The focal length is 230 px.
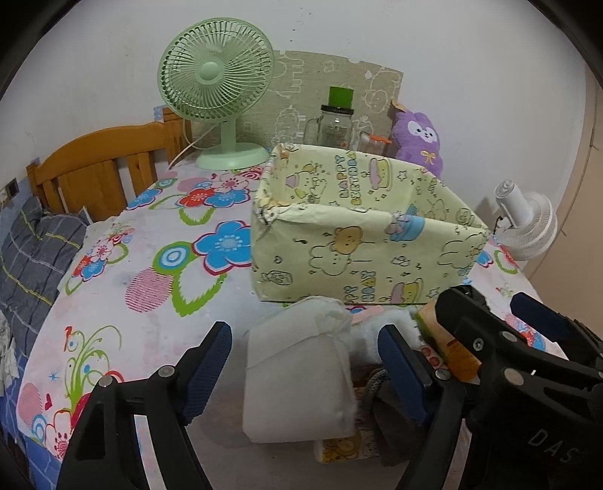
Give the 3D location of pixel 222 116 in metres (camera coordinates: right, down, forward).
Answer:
(-0.151, -0.274, 0.351)

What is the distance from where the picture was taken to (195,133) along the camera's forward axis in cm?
52.3

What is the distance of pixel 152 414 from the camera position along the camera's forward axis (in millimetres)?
48

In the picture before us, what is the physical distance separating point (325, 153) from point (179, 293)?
219 mm

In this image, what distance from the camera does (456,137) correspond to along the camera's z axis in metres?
0.531

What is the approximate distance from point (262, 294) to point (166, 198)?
0.276m

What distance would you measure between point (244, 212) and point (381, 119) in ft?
1.605

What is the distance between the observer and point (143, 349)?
15.0 cm

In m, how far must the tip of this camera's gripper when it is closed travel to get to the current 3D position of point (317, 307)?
0.013

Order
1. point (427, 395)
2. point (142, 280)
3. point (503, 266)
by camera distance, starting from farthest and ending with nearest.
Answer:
point (503, 266), point (142, 280), point (427, 395)

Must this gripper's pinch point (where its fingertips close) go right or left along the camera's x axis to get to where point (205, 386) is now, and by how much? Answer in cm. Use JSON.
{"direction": "left", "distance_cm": 4.0}

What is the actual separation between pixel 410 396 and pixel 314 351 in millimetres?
57

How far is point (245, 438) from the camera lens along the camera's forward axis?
0.381 feet

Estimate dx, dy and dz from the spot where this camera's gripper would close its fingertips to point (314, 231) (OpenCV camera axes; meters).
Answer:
(0.007, -0.055, 0.014)

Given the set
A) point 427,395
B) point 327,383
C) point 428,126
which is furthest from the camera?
point 428,126

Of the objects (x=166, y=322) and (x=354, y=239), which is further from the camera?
(x=166, y=322)

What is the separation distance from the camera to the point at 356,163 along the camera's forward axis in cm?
25.8

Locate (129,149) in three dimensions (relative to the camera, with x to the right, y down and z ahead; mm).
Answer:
(-529, -344, 489)

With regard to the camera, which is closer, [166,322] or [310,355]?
[310,355]

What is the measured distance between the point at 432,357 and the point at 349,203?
21.1cm

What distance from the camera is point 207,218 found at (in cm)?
29.2

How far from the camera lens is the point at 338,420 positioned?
91 millimetres

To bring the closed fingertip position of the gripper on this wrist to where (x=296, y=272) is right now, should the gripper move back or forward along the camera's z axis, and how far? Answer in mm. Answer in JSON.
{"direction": "forward", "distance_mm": 40}

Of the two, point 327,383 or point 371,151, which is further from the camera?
point 371,151

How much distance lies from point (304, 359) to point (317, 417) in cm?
3.2

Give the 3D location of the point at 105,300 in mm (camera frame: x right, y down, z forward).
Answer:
(-208, 39, 175)

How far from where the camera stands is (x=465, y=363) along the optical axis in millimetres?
124
